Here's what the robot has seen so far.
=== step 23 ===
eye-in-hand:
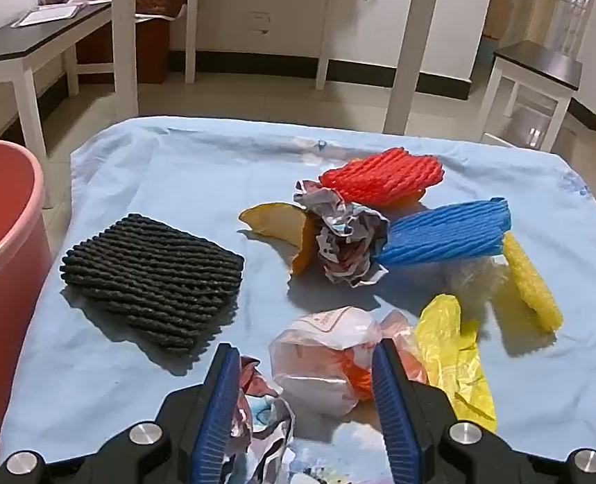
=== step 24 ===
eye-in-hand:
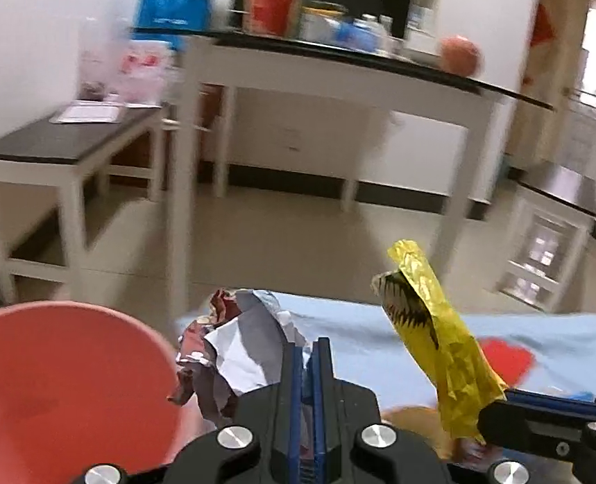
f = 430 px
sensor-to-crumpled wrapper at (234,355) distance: 13.8 centimetres
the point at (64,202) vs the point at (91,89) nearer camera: the point at (64,202)
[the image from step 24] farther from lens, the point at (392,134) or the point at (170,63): the point at (392,134)
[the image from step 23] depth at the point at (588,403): 20.9 centimetres
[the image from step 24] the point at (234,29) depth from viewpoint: 152.5 centimetres
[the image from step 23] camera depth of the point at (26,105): 84.0 centimetres
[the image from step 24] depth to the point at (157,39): 164.7 centimetres
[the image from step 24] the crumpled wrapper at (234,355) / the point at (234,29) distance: 165.6 centimetres
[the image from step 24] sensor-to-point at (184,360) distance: 13.9 centimetres
